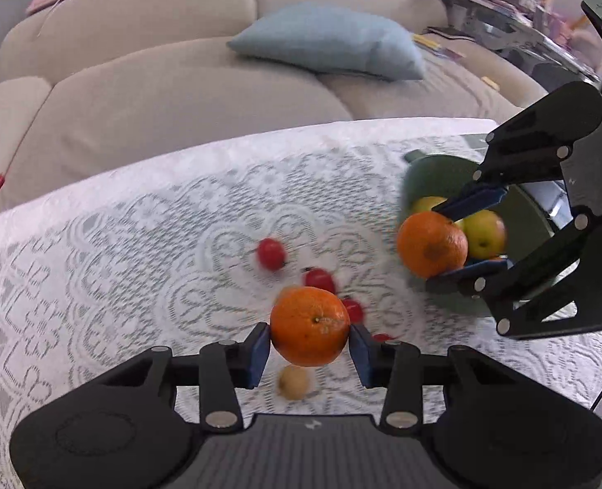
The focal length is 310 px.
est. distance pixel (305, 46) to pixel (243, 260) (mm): 523
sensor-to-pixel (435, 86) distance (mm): 677
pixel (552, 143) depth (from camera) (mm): 112
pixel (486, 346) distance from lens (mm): 265
